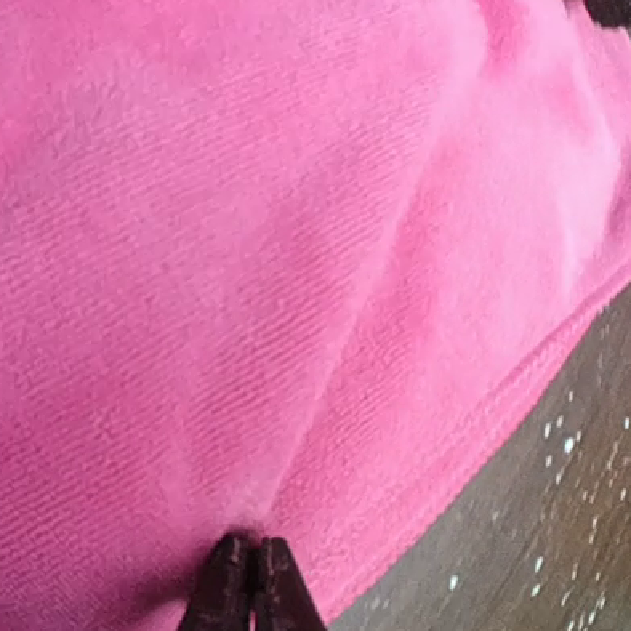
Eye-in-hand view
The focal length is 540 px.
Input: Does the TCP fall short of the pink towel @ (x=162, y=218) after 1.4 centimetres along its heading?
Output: Yes
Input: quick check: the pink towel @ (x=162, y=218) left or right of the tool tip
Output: left
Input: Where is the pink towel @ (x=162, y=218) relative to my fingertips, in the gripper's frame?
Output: 1.6 centimetres to the left, 5.8 centimetres up, 2.8 centimetres forward
